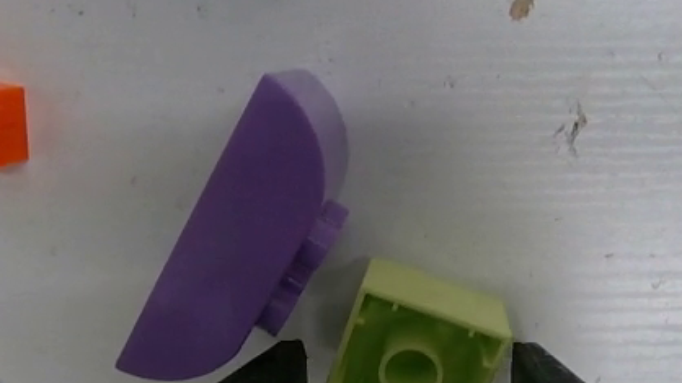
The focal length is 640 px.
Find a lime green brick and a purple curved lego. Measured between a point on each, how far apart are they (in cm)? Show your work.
Lime green brick: at (426, 343), depth ≈ 13.6 cm
Purple curved lego: at (266, 220), depth ≈ 11.1 cm
Gap in the image plane ≈ 3.6 cm
Depth gap = 13.6 - 11.1 = 2.5 cm
Straight-line distance = sqrt(gap in the image plane^2 + depth gap^2) = sqrt(3.6^2 + 2.5^2) = 4.4 cm
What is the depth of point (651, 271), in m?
0.145
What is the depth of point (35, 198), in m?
0.141
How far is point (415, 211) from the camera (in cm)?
14.1
